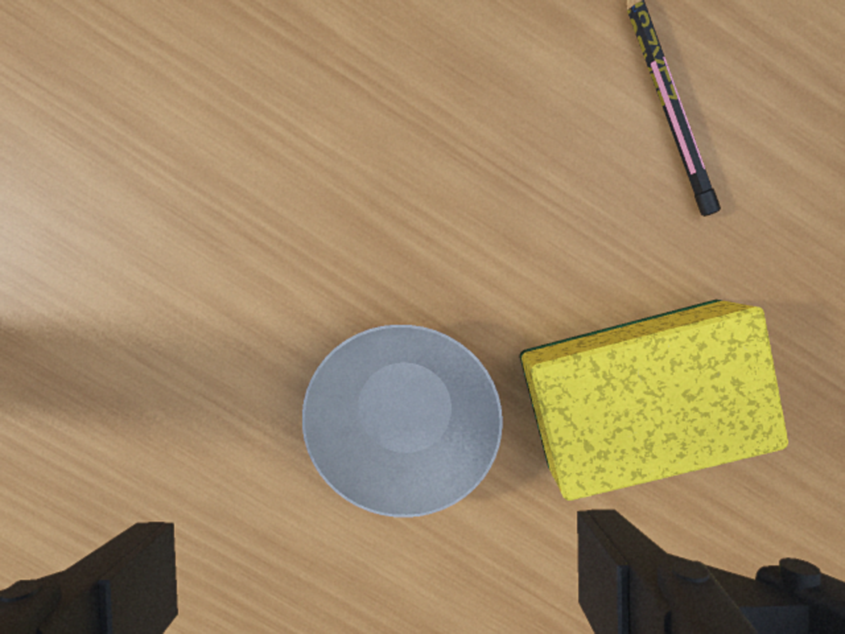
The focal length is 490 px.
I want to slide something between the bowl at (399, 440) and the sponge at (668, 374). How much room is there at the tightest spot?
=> 1.8 centimetres.
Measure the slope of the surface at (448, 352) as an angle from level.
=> 47°.
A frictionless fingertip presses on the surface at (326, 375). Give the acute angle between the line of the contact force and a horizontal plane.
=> 41°.
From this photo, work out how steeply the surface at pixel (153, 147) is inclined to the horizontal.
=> 0°.
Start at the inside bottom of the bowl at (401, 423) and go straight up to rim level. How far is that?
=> 2.5 centimetres.
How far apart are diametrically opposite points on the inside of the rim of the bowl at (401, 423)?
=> 10.3 centimetres.
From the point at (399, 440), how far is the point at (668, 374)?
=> 14.8 centimetres.
